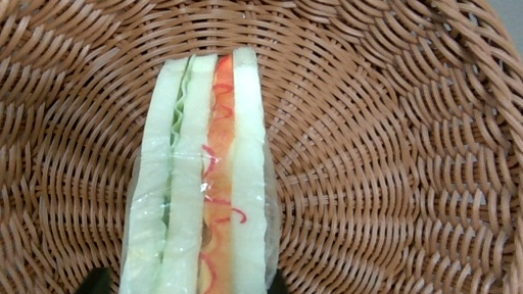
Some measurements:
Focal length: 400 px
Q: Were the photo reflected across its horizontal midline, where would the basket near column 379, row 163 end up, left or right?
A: right
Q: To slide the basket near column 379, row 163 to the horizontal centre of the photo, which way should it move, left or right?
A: left
